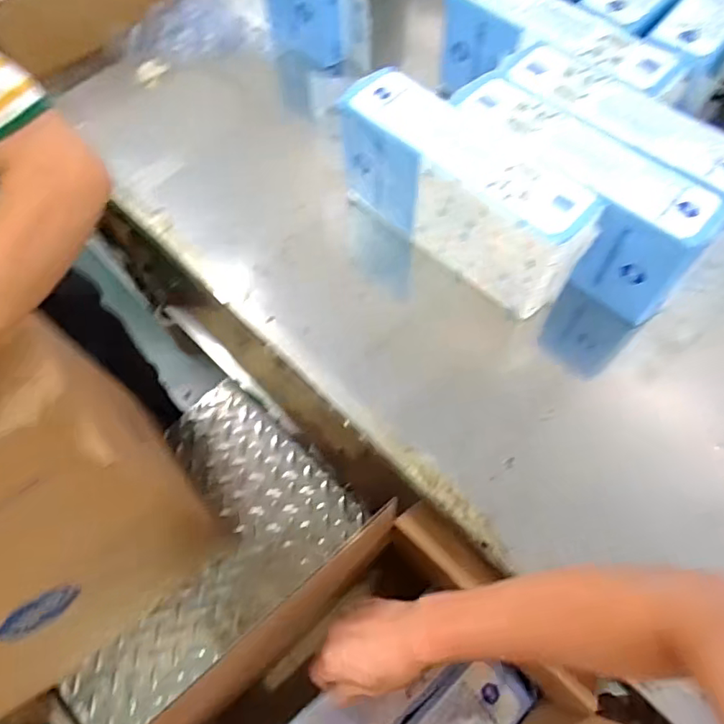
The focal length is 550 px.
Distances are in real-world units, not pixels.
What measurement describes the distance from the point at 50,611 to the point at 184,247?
1.502 ft

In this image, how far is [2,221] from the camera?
44.4cm

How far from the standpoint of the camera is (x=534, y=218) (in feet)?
1.853

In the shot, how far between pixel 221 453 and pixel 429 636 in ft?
1.975

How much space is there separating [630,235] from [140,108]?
0.716 m

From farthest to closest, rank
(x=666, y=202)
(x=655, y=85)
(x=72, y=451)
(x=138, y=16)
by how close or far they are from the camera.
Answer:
(x=138, y=16), (x=655, y=85), (x=666, y=202), (x=72, y=451)

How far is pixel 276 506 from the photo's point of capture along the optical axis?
939 mm

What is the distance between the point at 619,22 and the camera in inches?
28.09

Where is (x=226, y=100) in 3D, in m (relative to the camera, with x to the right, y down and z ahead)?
(-0.216, -0.420, 0.876)

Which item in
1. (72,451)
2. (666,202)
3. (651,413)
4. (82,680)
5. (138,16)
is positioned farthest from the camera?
(138,16)

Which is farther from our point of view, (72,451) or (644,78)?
(644,78)

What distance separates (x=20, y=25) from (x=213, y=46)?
0.282 m

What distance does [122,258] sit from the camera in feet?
4.385

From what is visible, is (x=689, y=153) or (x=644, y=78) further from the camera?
(x=644, y=78)

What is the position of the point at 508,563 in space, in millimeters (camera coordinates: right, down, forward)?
(151, 207, 565)

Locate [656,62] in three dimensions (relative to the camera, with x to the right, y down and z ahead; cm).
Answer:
(35.8, -36.4, 64.9)

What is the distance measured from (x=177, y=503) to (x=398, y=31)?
1401mm

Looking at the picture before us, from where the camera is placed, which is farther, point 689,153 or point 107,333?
point 107,333

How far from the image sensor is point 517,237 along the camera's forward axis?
579mm

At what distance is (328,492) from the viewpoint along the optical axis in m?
0.934

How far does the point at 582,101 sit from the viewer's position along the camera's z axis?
0.634 meters

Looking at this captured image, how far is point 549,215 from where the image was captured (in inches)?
22.23

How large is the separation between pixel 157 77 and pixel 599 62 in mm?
669
